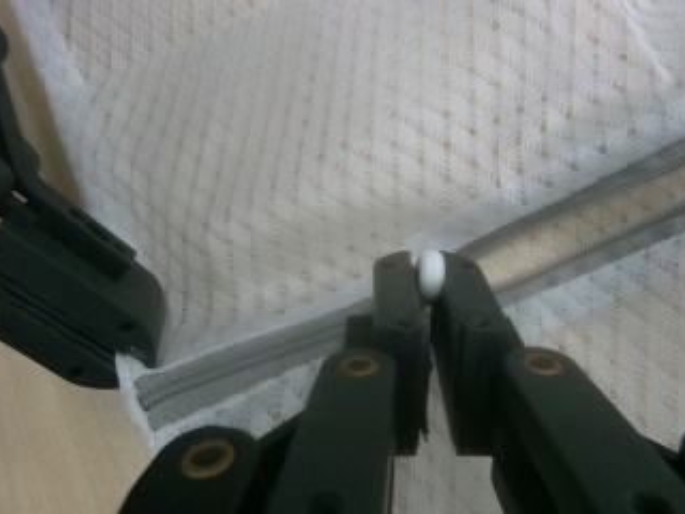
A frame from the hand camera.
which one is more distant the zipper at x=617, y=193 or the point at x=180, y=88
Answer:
The point at x=180, y=88 is further.
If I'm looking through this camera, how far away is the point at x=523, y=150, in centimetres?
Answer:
The depth is 12.9 cm.
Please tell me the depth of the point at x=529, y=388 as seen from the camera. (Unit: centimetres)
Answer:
I'd estimate 6.1 cm.
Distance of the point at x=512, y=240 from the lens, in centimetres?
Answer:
Its depth is about 12.8 cm.
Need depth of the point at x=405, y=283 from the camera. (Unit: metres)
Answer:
0.087 m.
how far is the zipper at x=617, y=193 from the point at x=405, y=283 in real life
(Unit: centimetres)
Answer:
approx 7.9 cm
